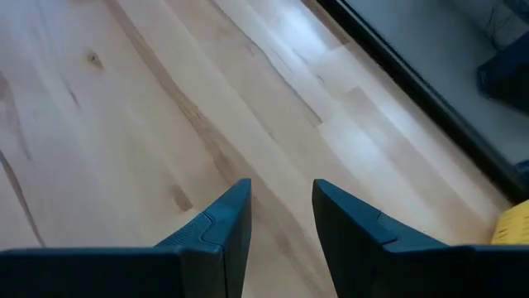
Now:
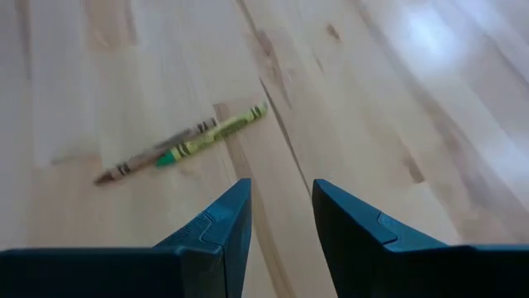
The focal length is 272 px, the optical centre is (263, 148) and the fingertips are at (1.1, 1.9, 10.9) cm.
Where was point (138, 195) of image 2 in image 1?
out of view
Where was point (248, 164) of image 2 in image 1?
out of view
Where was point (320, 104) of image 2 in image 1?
[71, 145]
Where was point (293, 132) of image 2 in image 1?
[29, 187]
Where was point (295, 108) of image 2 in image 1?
[35, 157]
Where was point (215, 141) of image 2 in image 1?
out of view
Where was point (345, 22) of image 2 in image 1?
[111, 48]
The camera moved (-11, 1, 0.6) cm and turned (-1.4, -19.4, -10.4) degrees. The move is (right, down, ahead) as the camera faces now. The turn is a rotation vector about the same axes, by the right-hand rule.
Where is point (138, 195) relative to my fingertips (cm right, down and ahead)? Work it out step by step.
Match in image 1: out of view, so can't triangulate
Depth by eye ≈ 18.2 cm
Right of the camera = (x − centre x) × depth ÷ focal length = (138 − 263) × 18.2 ÷ 272 = -8.4 cm
Down from the camera = (y − centre y) × depth ÷ focal length = (195 − 148) × 18.2 ÷ 272 = 3.1 cm
From the fingertips = (right, down, depth) − fingertips = (-8.4, 3.1, 18.2) − (1.1, 1.9, 10.9) = (-9.5, 1.2, 7.3) cm
Between the fingers? no
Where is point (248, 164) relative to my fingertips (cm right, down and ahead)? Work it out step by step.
Match in image 1: out of view, so can't triangulate
Depth by eye ≈ 19.6 cm
Right of the camera = (x − centre x) × depth ÷ focal length = (248 − 263) × 19.6 ÷ 272 = -1.1 cm
Down from the camera = (y − centre y) × depth ÷ focal length = (164 − 148) × 19.6 ÷ 272 = 1.2 cm
From the fingertips = (right, down, depth) − fingertips = (-1.1, 1.2, 19.6) − (1.1, 1.9, 10.9) = (-2.2, -0.7, 8.7) cm
Between the fingers? no
